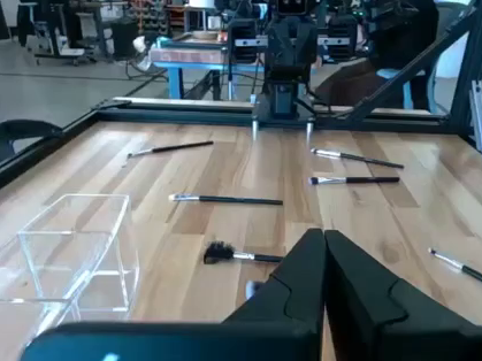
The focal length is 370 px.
As the camera sees it, on which side, left or right, is the thinner brush located at <465, 268> free to be touched without a sideways swipe also catching the spoolie-tipped brush located at <219, 251>?
Answer:
right
Of the two upright gridlines in a rule-of-thirds overlay, which one, right or left, is closer to the thinner brush located at <465, 268>?
Answer:
right
Would moving the silver ferrule located at <438, 255> rightward in the camera view bring it horizontally closer to the spoolie-tipped brush located at <219, 251>?
Answer:
no
To bring the silver ferrule located at <438, 255> within the gripper's grasp, should the gripper travel toward the camera image's left side?
Answer:
no
